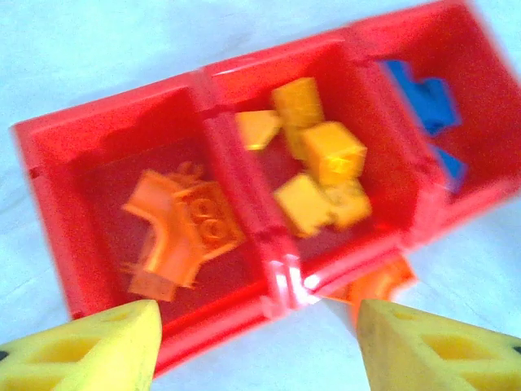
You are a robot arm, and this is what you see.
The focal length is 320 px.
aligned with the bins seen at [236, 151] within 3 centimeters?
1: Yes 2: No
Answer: 1
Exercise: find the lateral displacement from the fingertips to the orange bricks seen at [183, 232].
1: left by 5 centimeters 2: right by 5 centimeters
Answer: 1
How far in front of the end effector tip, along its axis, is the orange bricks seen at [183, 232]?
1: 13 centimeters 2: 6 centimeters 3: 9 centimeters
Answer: 1
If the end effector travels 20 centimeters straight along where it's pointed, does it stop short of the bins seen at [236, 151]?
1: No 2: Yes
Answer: 1
